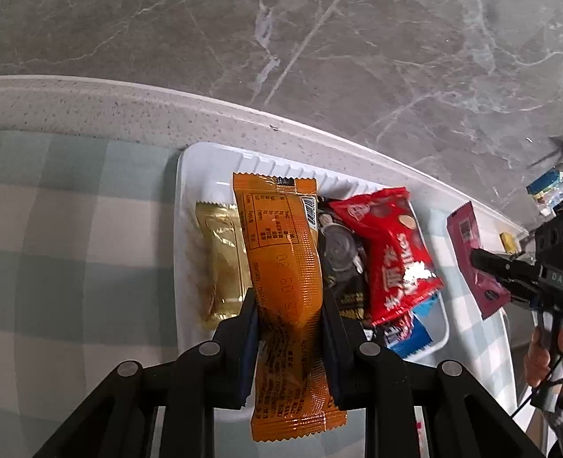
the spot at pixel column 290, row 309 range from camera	0.10m
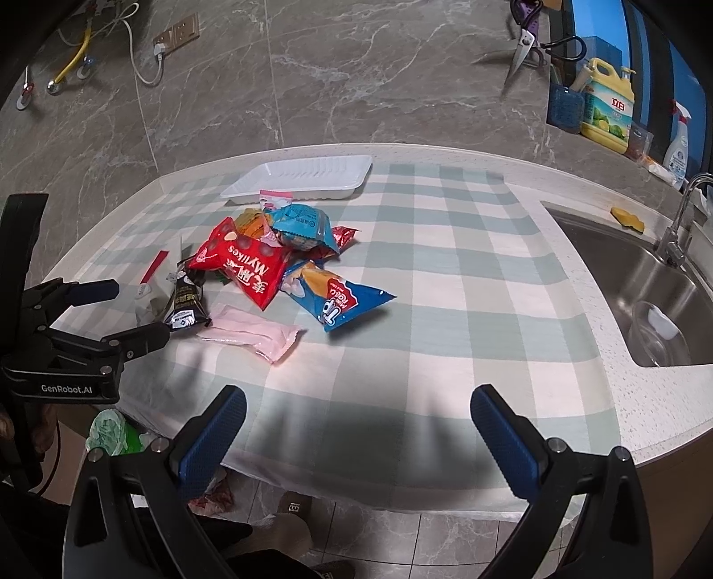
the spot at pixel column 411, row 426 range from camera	0.17m
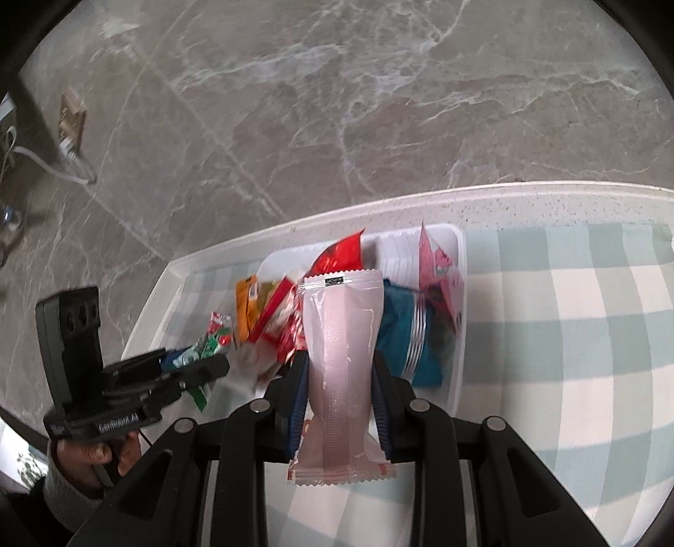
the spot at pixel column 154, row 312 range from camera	0.53m
